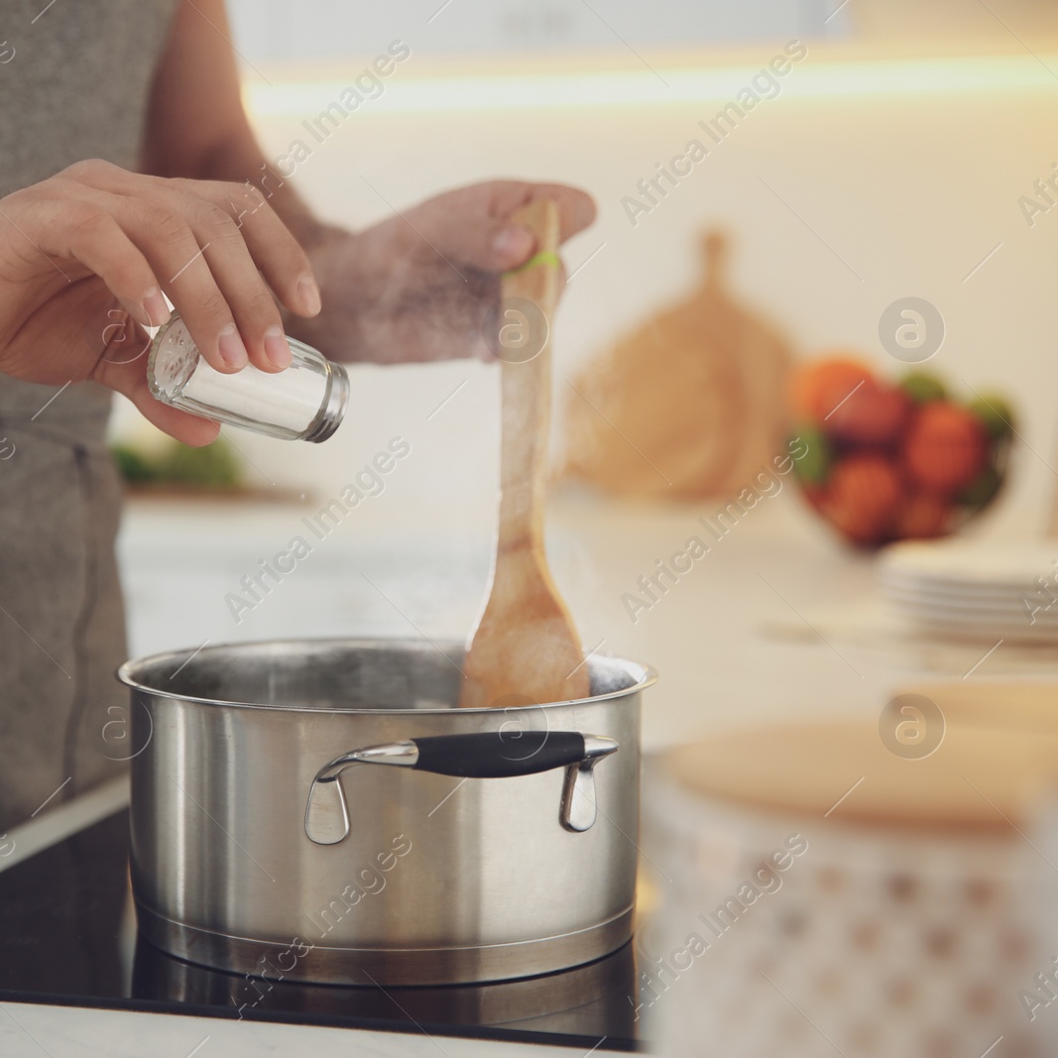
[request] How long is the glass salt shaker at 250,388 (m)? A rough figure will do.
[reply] 0.08
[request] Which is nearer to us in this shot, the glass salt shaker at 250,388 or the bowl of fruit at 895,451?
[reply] glass salt shaker
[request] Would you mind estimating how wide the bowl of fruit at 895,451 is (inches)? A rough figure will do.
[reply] 9
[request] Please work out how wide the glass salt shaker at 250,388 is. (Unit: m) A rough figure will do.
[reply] 0.04
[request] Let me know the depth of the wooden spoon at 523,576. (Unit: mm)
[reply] 942
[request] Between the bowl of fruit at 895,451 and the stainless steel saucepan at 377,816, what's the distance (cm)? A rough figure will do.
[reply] 144
